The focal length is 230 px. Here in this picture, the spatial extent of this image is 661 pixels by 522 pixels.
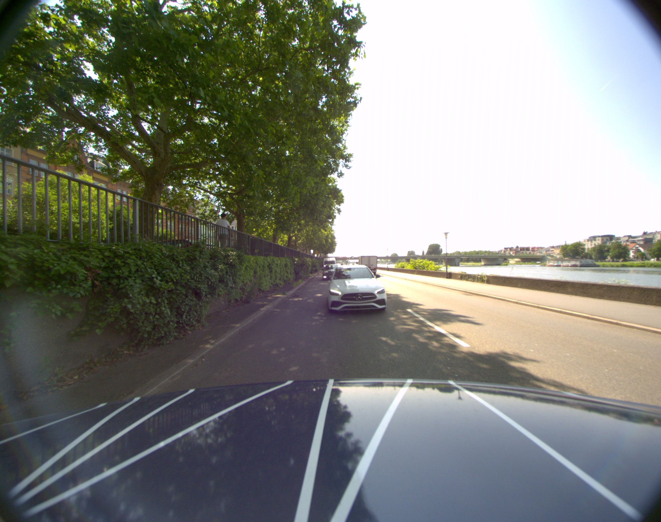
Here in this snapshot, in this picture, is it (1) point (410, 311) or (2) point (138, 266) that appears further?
(1) point (410, 311)

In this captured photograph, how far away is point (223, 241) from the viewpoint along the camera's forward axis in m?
7.82

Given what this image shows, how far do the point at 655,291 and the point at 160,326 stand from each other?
1441cm

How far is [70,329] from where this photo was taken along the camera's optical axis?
304 cm

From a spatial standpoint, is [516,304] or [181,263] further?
[516,304]

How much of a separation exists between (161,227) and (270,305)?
188 inches

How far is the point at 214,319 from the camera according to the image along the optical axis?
6605mm

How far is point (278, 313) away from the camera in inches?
322

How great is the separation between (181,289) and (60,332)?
167 cm

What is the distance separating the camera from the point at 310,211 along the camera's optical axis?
60.4ft

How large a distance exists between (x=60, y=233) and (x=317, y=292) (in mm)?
10903

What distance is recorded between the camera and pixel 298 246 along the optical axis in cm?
5571

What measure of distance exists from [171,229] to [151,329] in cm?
244

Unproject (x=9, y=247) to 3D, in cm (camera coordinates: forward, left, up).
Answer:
(262, 364, 18)

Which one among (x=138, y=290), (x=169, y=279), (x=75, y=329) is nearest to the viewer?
(x=75, y=329)

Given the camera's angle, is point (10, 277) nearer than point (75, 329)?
Yes

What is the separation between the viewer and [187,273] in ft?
15.9

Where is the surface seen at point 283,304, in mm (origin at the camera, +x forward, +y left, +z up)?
(9952, 2085, -1749)

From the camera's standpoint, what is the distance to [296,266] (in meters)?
19.8

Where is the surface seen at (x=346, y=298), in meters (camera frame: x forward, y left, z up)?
(7.22, -0.46, -1.08)

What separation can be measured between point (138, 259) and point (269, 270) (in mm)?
8763

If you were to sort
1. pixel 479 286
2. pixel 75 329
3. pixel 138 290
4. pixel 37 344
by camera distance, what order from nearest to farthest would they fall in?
1. pixel 37 344
2. pixel 75 329
3. pixel 138 290
4. pixel 479 286

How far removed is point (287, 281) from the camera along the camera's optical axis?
16966mm
